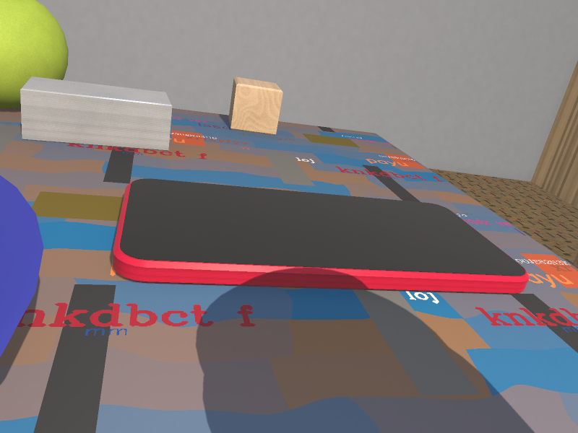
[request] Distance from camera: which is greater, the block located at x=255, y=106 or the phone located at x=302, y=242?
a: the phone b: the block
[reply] b
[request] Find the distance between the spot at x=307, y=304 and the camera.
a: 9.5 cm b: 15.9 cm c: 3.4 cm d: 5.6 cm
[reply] b
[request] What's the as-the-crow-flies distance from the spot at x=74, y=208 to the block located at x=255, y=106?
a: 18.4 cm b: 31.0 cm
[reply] a
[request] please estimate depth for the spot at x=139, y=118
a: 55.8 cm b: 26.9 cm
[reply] b
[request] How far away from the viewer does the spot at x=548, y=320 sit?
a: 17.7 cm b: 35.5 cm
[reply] a
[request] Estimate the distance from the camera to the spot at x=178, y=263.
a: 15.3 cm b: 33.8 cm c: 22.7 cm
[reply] a
